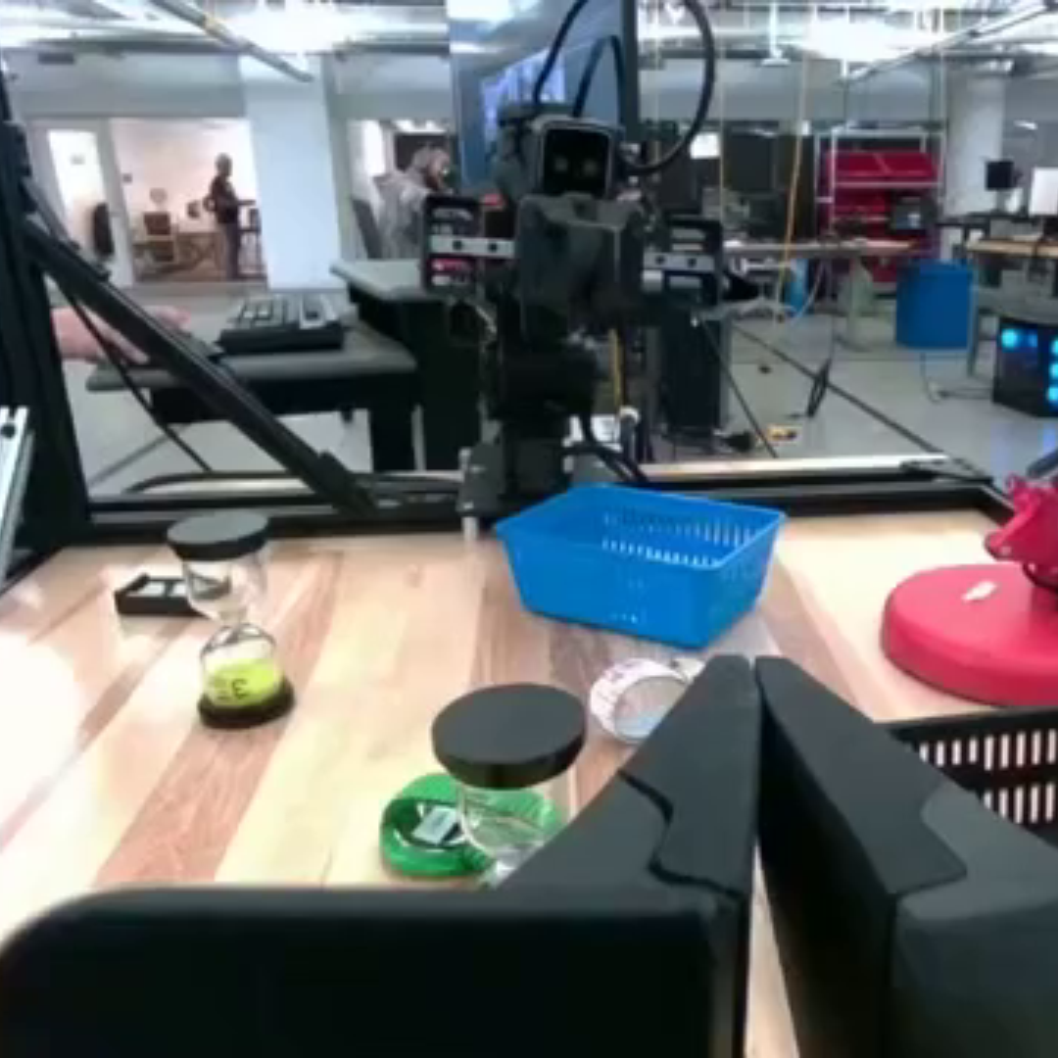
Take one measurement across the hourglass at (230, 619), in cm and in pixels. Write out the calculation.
True size: about 10.4 cm
Endpoints: (215, 517), (247, 723)
Size in pixels = sqrt((247 - 215)^2 + (723 - 517)^2) = 208 px
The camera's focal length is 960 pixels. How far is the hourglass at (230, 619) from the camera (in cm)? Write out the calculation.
Depth = focal length * true size / size in pixels = 960 * 10.4 / 208 = 48.0 cm
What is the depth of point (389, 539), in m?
0.74
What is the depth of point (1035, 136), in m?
4.44
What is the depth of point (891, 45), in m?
4.26
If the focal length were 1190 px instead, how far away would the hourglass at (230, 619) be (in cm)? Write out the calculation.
Depth = focal length * true size / size in pixels = 1190 * 10.4 / 208 = 59.5 cm
